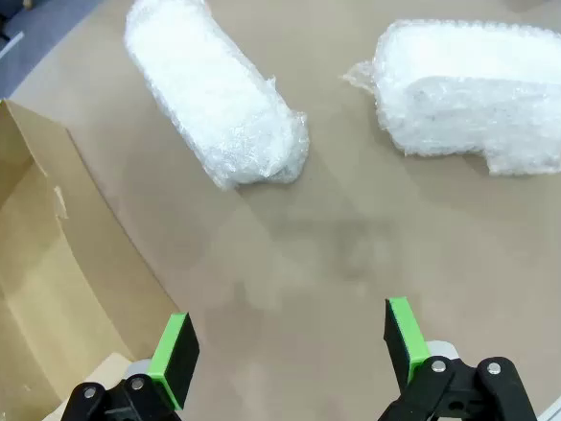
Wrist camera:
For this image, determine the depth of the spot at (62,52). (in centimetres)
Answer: 31.9
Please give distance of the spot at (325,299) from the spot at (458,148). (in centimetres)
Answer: 14.0
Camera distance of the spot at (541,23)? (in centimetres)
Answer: 23.4
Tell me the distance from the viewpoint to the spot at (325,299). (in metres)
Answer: 0.242
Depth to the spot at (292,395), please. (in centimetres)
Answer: 23.8
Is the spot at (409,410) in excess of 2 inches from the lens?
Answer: Yes.
